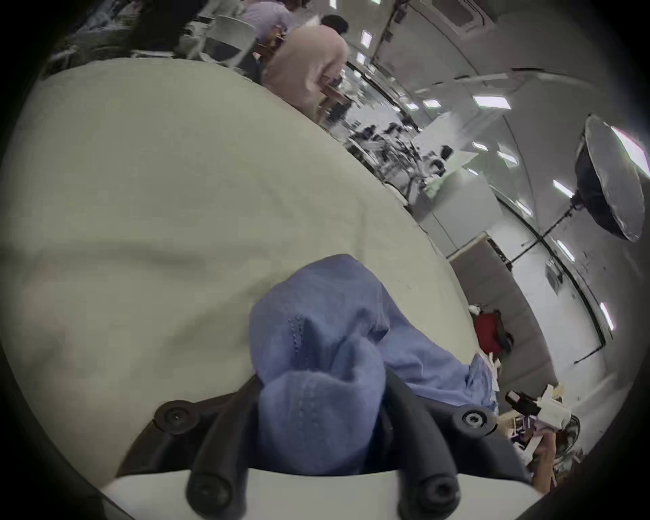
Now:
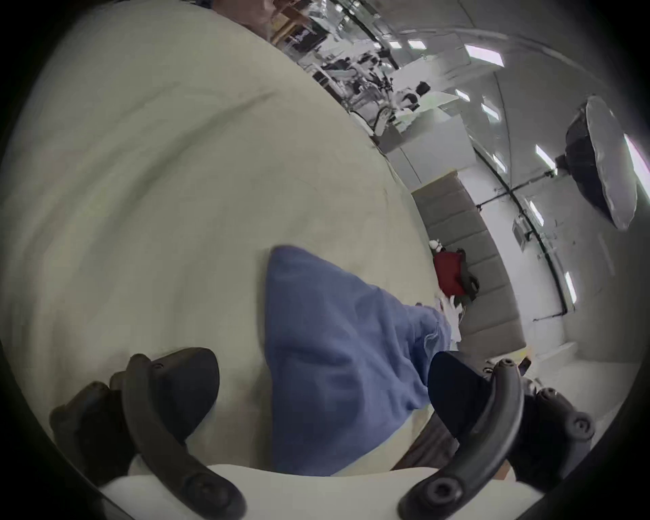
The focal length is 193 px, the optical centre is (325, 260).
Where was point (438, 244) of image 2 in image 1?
[476, 308]
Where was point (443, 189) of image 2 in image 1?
[476, 254]
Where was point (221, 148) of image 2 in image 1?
[386, 281]
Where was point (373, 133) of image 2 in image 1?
[407, 202]
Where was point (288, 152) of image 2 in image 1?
[401, 273]
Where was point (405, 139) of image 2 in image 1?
[436, 204]
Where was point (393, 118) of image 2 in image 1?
[423, 185]
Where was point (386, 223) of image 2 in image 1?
[443, 304]
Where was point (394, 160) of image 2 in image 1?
[429, 227]
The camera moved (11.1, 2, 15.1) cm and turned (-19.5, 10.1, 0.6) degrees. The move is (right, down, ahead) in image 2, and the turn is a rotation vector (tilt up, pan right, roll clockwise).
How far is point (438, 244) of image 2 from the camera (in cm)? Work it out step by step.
Match in image 1: (476, 308)
Lens distortion: too large to triangulate
Depth by eye ≈ 85.5 cm
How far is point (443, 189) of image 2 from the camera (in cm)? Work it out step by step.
Match in image 1: (476, 254)
Lens distortion: too large to triangulate
Depth by eye ≈ 100.3 cm
